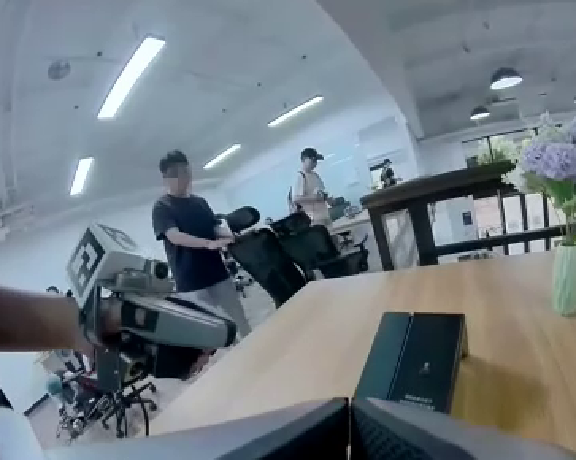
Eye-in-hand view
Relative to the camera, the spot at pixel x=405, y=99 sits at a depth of 340 centimeters.
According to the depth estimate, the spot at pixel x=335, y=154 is 511 centimeters from the camera.
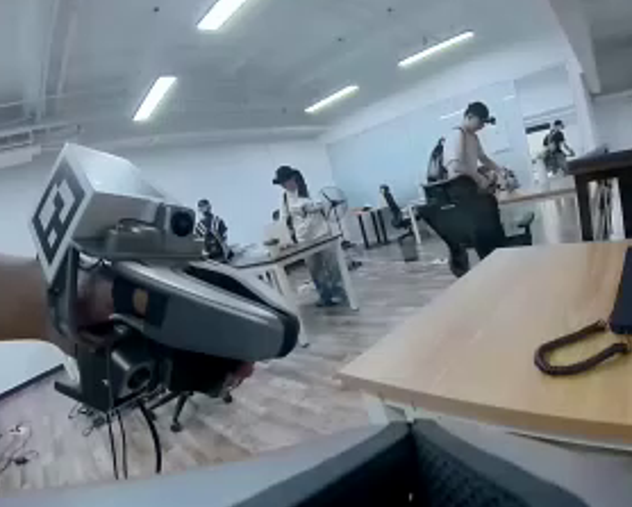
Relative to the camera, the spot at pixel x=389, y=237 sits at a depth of 565 centimeters.
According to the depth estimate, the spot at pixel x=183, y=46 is 398 centimeters from the camera.
